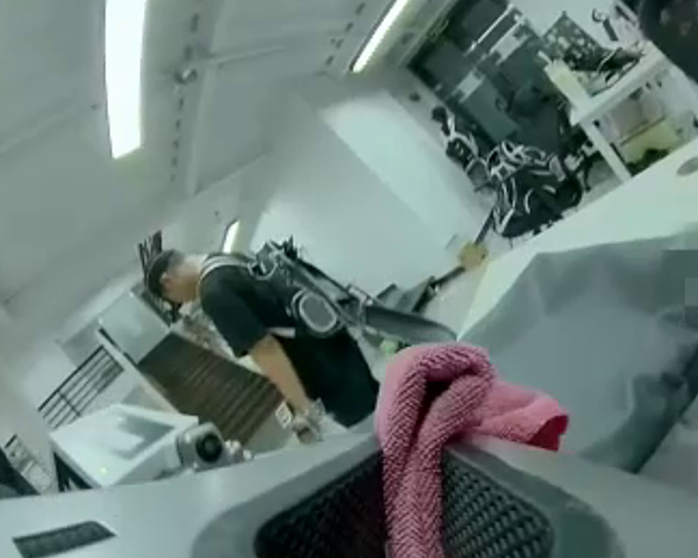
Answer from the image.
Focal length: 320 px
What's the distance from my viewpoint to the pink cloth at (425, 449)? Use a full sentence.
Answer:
The distance from the camera to the pink cloth at (425, 449) is 0.09 m.
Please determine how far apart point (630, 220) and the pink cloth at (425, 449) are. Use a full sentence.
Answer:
A straight line from point (630, 220) to the pink cloth at (425, 449) would be 0.56 m long.
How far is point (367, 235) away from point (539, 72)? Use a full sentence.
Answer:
Point (367, 235) and point (539, 72) are 3.51 m apart.
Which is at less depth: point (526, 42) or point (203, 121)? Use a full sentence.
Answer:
Between point (526, 42) and point (203, 121), the one closer to the camera is point (203, 121).
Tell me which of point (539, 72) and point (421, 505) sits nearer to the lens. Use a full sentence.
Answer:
Point (539, 72) and point (421, 505) differ in depth, and the closer of them is point (421, 505).
